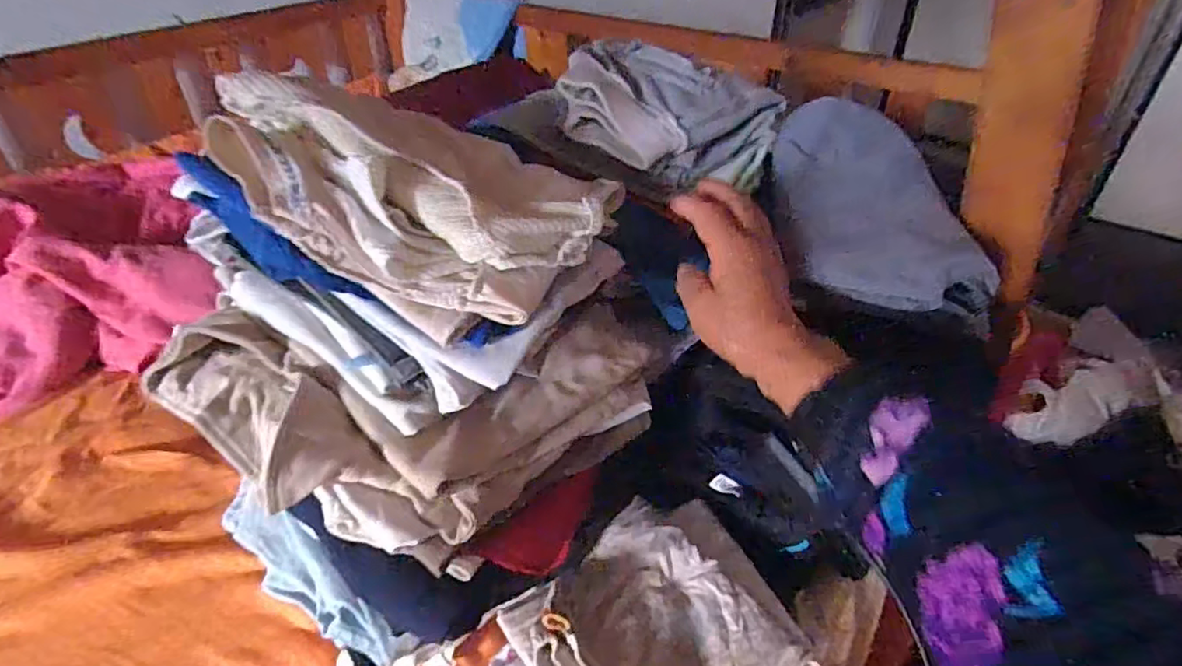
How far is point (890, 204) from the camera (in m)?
0.493
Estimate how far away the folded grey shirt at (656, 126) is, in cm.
54.2
